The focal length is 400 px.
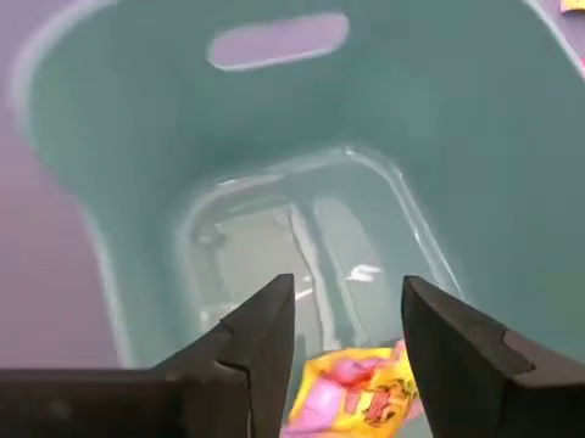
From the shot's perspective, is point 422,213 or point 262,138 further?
point 422,213

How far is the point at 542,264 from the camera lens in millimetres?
173

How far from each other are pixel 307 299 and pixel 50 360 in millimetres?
129

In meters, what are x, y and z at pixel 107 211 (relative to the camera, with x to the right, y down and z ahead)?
(-0.071, -0.003, 0.156)

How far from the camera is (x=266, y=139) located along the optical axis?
208mm

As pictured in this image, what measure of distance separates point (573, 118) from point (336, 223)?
0.12 meters

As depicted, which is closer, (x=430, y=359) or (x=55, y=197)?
(x=430, y=359)

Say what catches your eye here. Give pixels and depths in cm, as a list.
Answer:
- yellow candy packet [357, 388]: 17.5 cm

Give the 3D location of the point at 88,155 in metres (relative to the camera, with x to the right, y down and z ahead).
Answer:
(-0.070, -0.022, 0.139)

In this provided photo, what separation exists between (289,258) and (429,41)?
5.03 inches

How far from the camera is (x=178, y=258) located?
0.21 metres

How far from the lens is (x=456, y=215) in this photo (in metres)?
0.21

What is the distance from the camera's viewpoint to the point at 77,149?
0.13 meters

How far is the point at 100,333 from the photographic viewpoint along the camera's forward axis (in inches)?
7.93

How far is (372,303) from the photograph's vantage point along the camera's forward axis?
21.7cm

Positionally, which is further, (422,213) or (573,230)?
(422,213)

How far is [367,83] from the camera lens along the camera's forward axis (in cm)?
19.2

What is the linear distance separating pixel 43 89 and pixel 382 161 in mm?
176
